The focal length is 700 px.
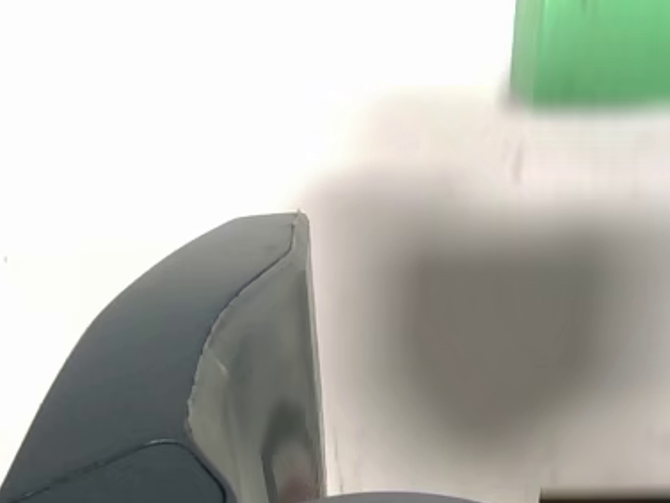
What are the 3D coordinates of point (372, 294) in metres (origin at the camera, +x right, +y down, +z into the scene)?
(0.013, 0.016, 0.253)

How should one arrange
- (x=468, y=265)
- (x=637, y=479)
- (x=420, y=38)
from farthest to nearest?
(x=637, y=479) → (x=468, y=265) → (x=420, y=38)

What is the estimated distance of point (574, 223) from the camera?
0.239 metres

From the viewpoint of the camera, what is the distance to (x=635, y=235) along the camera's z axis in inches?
9.43

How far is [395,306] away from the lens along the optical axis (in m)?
0.254

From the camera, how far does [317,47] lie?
22.6 cm

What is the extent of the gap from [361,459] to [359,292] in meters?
0.073

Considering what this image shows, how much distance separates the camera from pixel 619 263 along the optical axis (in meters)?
0.243

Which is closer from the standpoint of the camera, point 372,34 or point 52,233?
point 372,34

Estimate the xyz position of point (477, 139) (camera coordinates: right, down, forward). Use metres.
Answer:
(0.047, -0.037, 0.233)

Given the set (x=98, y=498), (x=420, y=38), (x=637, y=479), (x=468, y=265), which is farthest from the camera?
(x=637, y=479)

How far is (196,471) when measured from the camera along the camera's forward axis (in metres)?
0.068

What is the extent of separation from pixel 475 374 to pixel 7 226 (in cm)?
18.4

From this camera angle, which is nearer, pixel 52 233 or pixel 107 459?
pixel 107 459

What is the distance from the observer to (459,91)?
8.97 inches

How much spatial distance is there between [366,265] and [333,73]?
67 mm

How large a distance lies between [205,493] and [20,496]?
0.063ft

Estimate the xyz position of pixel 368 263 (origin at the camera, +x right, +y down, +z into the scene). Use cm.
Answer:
(1.2, 0.5, 24.9)

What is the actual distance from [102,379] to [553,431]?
0.734ft

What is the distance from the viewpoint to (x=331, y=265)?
0.251 m

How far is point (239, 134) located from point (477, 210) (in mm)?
85

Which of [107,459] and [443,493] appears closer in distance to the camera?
[107,459]

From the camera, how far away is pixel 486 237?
0.798ft
